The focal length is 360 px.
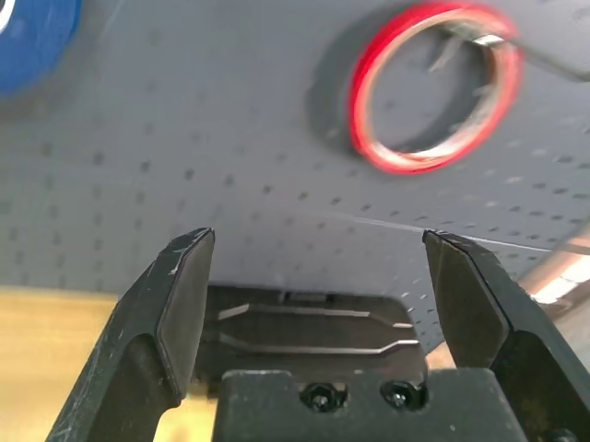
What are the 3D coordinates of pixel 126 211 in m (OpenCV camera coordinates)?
(-0.097, -0.005, 0.213)

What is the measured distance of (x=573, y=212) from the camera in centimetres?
27.6

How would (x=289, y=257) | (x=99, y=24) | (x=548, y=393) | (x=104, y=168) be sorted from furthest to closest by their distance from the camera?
1. (x=289, y=257)
2. (x=104, y=168)
3. (x=99, y=24)
4. (x=548, y=393)

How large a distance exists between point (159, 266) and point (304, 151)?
127 millimetres

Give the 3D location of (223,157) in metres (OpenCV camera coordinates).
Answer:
(-0.037, -0.034, 0.199)

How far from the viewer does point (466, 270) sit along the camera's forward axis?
9.6 centimetres

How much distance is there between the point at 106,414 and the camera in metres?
0.06

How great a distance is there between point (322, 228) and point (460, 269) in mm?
151

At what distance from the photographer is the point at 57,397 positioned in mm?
222

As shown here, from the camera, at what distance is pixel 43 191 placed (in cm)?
19.6

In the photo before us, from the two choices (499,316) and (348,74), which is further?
(348,74)

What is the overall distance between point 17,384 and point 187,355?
20.2 centimetres

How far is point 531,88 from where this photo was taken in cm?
19.8

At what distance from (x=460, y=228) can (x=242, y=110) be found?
0.18 metres

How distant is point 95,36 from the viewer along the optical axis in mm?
150

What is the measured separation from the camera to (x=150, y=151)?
0.19 meters

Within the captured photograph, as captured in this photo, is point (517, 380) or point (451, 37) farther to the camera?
point (451, 37)

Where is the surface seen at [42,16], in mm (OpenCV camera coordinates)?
(-94, -77, 136)

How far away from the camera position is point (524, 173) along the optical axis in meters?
0.24

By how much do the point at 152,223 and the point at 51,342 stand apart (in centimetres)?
11.3

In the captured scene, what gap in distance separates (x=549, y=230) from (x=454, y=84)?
0.17 m

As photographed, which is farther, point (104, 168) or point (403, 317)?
point (403, 317)

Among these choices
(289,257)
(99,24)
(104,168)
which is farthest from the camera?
(289,257)
